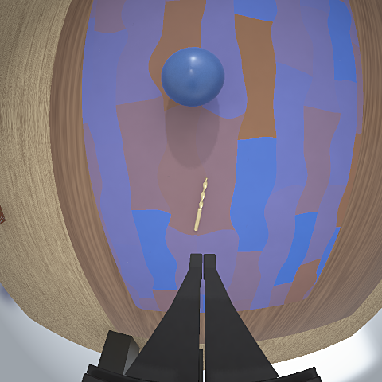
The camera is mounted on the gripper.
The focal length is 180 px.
the spot at pixel [84, 118]-the ball @ [193, 76] closer to camera	The ball @ [193, 76].
the spot at pixel [73, 205]/the spot at pixel [137, 276] closer to camera	The spot at pixel [73, 205].
the spot at pixel [265, 102] range from camera	166 millimeters.
